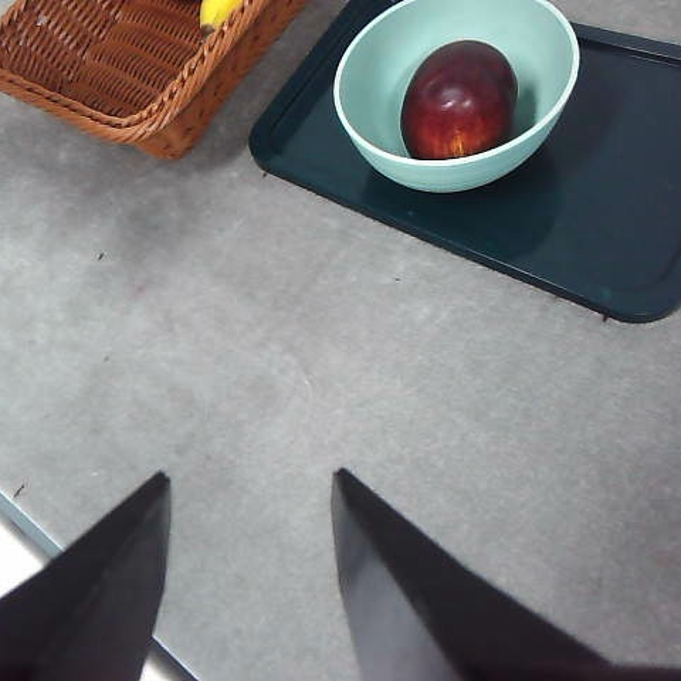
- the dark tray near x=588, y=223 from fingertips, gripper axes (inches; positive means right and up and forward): 7, 0, 9
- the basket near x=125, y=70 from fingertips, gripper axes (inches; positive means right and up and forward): -4, 3, 17
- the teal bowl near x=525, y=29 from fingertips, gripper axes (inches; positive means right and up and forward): 6, 4, 11
